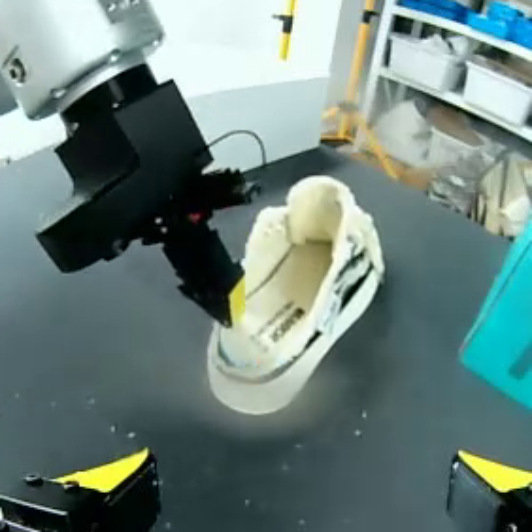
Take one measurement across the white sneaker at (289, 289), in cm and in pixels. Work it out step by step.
True size: about 18.5 cm
Edges: (211, 387), (357, 205)
Apparent size = sqrt((357 - 211)^2 + (387 - 205)^2) = 233 px
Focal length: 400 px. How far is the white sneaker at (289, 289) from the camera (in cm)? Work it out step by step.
Distance from the camera = focal length * true size / apparent size = 400 * 18.5 / 233 = 31.8 cm
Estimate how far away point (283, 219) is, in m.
0.335
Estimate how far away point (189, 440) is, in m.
0.284
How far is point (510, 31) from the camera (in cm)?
145.0
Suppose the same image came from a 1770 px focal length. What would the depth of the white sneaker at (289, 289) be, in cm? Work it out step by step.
Distance from the camera = focal length * true size / apparent size = 1770 * 18.5 / 233 = 140.5 cm
